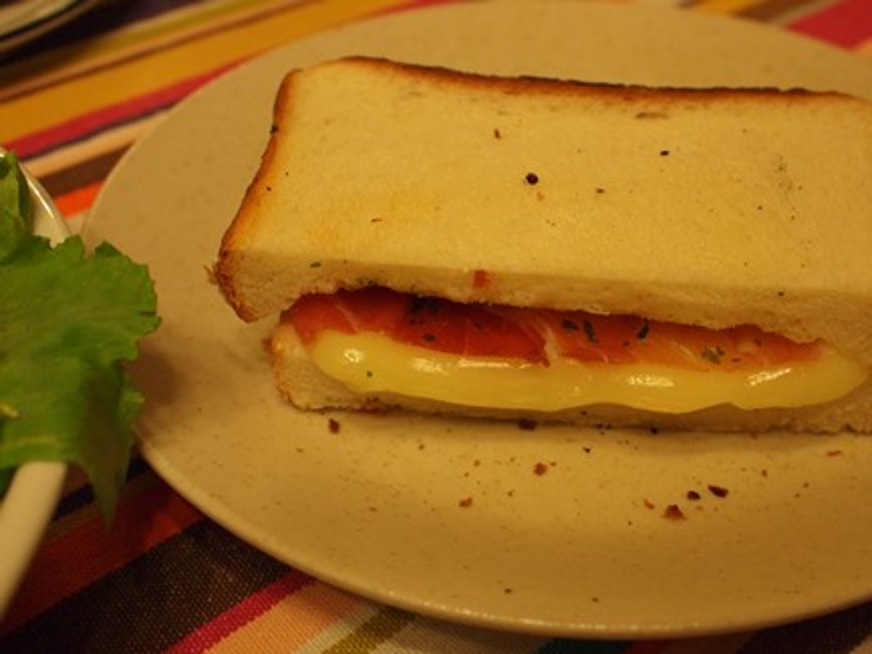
(1) Find the distance between the point at (848, 145) and the red tomato filling located at (536, 331). Use inches. Roughly is fine.
Solution: 3
(2) How far from the camera would you say the red tomato filling located at (536, 331) is in inches? Roughly is fine.
Solution: 11
(3) Distance from the melted cheese located at (574, 379) to the sandwich located at (576, 250) in inches? Roughly is fine.
Solution: 1
(4) Estimate the camera's range to the bottom bread slice located at (826, 415). Use inches. Roughly is fine.
Solution: 11
(5) Tell me the distance from the viewpoint to the melted cheese located at (574, 379). Use inches. Roughly is fine.
Solution: 11
(6) Depth reading at the sandwich located at (576, 250) in inches? Roughly is fine.
Solution: 11
(7) Let me know the depth of the tomato slice located at (419, 322). Use inches. Roughly is fine.
Solution: 11
